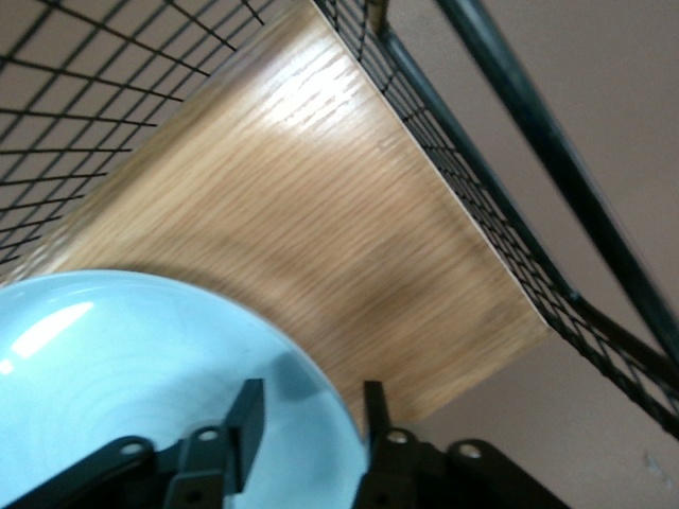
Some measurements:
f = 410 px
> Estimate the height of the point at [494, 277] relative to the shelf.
Its height is 0.0 centimetres.
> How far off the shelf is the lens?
It's 14.7 centimetres up.
